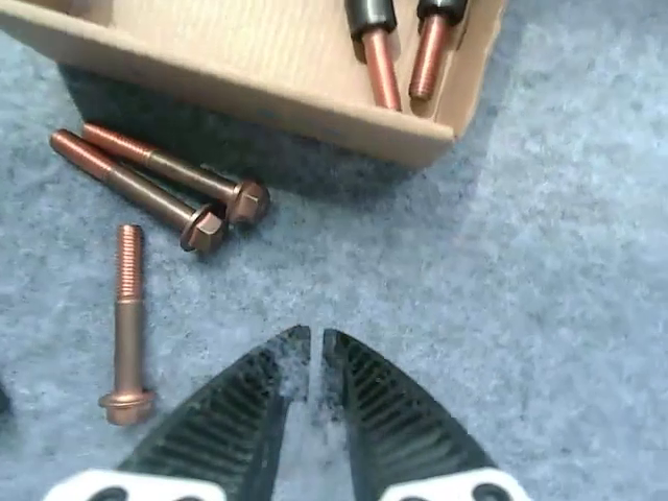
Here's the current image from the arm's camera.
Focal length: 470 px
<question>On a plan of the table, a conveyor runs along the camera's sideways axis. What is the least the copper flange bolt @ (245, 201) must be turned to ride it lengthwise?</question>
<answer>20°</answer>
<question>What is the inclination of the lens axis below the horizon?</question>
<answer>89°</answer>
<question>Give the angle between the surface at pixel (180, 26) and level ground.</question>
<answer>0°</answer>
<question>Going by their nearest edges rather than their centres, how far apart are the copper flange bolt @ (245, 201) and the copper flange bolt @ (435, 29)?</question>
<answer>0.064 meters</answer>
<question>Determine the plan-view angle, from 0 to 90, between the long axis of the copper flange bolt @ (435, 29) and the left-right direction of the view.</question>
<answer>78°</answer>
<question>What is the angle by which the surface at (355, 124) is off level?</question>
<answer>89°</answer>
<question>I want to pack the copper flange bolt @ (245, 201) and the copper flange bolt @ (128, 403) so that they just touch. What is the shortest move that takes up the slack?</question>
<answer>0.020 meters</answer>
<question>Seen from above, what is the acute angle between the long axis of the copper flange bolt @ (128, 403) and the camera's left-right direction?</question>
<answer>86°</answer>
